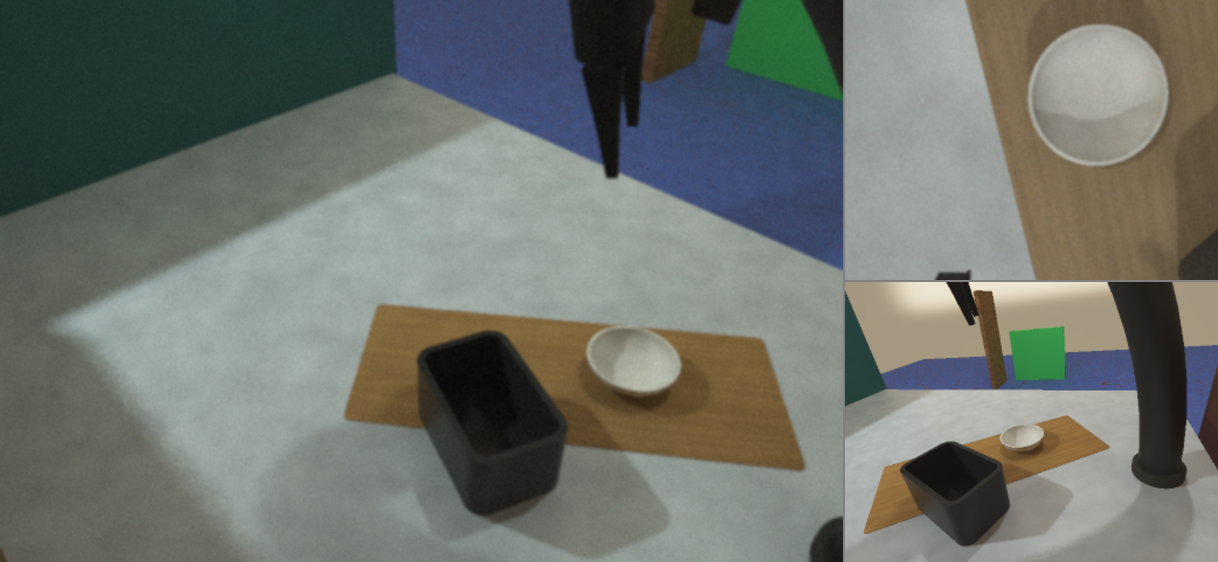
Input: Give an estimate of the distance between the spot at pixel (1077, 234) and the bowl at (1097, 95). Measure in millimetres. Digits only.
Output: 119
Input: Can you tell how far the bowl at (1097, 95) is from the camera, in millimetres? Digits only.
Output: 408
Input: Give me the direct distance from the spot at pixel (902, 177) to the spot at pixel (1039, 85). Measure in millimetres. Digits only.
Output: 148
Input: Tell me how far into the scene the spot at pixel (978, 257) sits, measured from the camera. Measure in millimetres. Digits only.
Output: 433
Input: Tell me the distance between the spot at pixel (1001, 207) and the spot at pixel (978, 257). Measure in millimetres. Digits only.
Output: 51
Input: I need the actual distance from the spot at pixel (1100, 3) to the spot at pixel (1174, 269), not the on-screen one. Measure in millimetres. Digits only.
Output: 229
